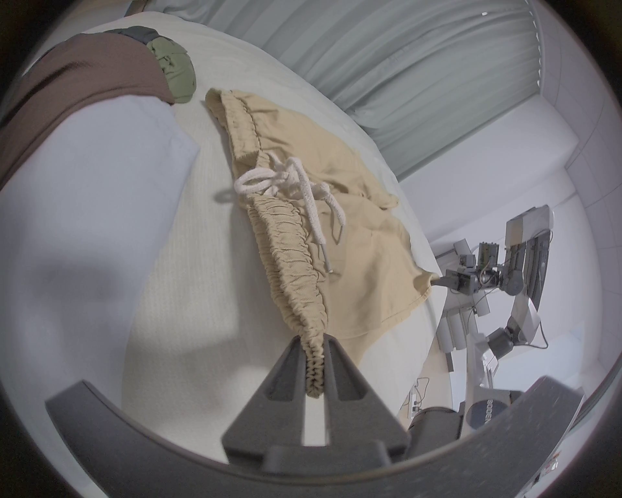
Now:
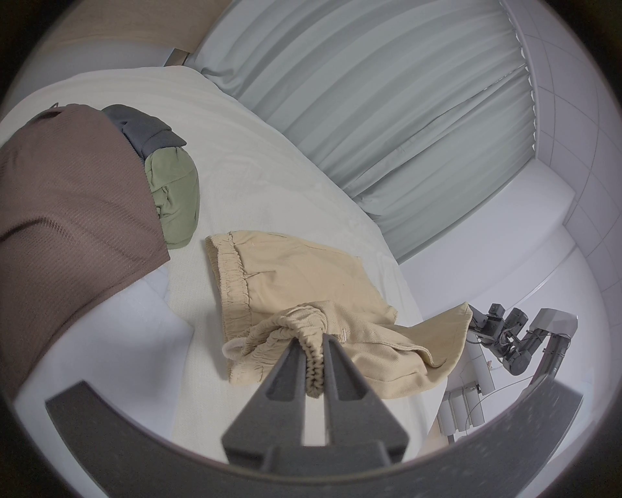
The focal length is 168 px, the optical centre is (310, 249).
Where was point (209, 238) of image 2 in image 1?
[210, 90]
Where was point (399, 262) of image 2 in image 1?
[397, 178]
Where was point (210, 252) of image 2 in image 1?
[212, 105]
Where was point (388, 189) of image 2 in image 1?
[382, 100]
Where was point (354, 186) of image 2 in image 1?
[345, 98]
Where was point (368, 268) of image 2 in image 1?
[366, 163]
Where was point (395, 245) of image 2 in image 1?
[391, 163]
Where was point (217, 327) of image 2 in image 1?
[224, 153]
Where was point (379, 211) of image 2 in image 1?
[373, 124]
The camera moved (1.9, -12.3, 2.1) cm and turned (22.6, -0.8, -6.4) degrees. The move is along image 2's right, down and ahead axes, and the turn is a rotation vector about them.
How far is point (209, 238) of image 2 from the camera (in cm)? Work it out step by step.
Same point in image 1: (210, 90)
Lens distortion: too large to triangulate
Estimated depth ≈ 18.1 cm
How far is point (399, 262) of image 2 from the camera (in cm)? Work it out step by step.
Same point in image 1: (397, 178)
Lens distortion: too large to triangulate
Estimated depth ≈ 206.1 cm
